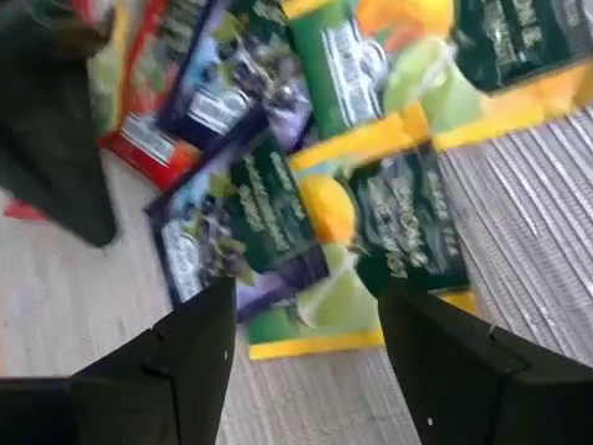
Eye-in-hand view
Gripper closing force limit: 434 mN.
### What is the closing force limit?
434 mN

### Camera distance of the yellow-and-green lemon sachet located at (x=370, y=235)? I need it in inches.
4.7 inches

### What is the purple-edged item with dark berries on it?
A small printed packet

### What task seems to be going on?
Picking up or sorting packets

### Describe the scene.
Several colorful printed packets lie spread and overlapping on a light surface, some with fruit pictures. Dark gripper fingers reach in from the bottom edge, and a blurry dark object is at the upper left.

